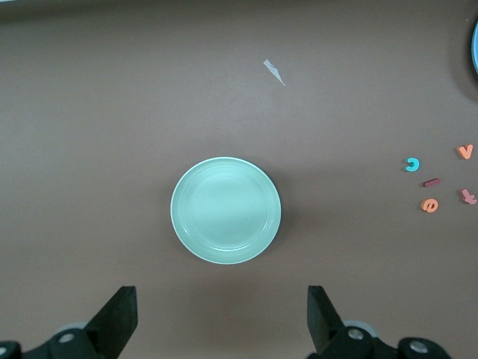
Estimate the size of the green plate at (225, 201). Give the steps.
Physical size ≈ 19.7 cm
Opposite edges: (170, 210), (280, 210)
Size in pixels = 280 − 170 = 110 px
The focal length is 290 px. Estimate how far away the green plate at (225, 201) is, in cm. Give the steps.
Distance = focal length × physical size ÷ size in pixels = 290 × 19.7 ÷ 110 = 51.9 cm
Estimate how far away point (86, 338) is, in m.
0.10
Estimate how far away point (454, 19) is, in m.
0.48
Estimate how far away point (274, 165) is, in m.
0.53
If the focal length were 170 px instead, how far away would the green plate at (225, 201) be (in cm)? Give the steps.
Distance = focal length × physical size ÷ size in pixels = 170 × 19.7 ÷ 110 = 30.4 cm
